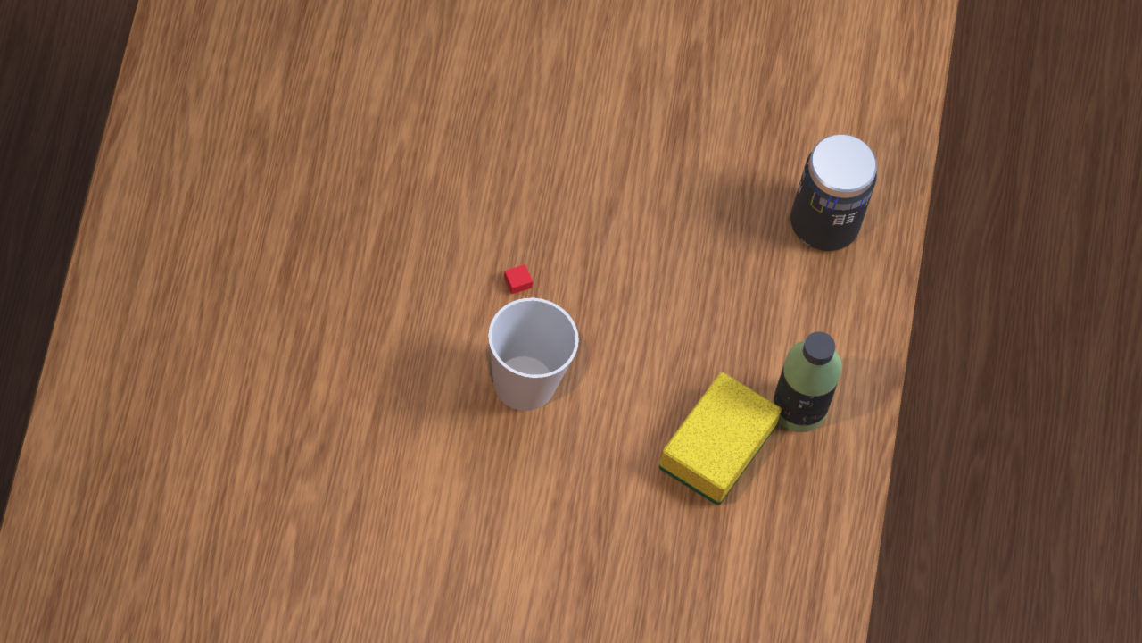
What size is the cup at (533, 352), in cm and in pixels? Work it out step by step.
Real size: about 11.0 cm
Edge pixels: (533, 298), (533, 409)
Size in the image = 409 - 298 = 111 px
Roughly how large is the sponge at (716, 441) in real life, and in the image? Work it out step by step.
Real size: about 11.6 cm
Edge pixels: (685, 485), (753, 391)
Size in the image = sqrt((753 - 685)^2 + (485 - 391)^2) = 116 px
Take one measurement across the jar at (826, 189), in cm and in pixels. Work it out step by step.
Real size: about 7.1 cm
Edge pixels: (800, 181), (868, 203)
Size in the image = sqrt((868 - 800)^2 + (203 - 181)^2) = 71 px
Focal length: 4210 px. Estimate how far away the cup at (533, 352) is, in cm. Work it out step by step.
Depth = focal length * real size / size in the image = 4210 * 11.0 / 111 = 417.2 cm
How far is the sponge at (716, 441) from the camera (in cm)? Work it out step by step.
Depth = focal length * real size / size in the image = 4210 * 11.6 / 116 = 421.0 cm
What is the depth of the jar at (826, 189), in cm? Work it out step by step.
Depth = focal length * real size / size in the image = 4210 * 7.1 / 71 = 421.0 cm
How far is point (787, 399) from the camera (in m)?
4.113
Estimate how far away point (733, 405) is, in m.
4.118
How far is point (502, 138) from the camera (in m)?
4.280
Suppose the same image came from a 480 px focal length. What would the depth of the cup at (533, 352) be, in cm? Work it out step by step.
Depth = focal length * real size / size in the image = 480 * 11.0 / 111 = 47.6 cm
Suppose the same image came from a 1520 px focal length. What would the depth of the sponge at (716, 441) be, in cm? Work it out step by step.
Depth = focal length * real size / size in the image = 1520 * 11.6 / 116 = 152.0 cm
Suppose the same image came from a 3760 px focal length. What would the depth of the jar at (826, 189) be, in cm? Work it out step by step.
Depth = focal length * real size / size in the image = 3760 * 7.1 / 71 = 376.0 cm
